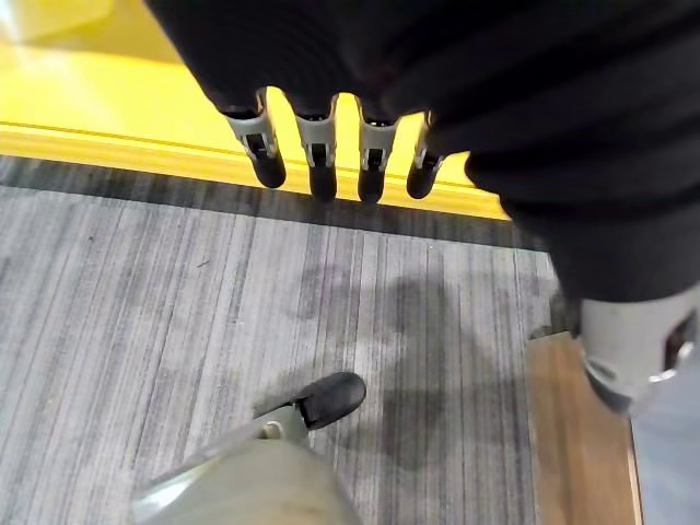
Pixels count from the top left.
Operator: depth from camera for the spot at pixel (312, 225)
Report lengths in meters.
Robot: Looks like 0.625m.
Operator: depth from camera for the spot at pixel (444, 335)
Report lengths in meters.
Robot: Looks like 0.586m.
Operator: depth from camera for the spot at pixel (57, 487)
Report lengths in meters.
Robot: Looks like 0.480m.
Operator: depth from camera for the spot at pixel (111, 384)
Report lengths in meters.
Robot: Looks like 0.525m.
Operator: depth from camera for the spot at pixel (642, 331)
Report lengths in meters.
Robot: Looks like 0.107m.
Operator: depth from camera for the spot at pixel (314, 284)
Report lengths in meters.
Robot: Looks like 0.594m.
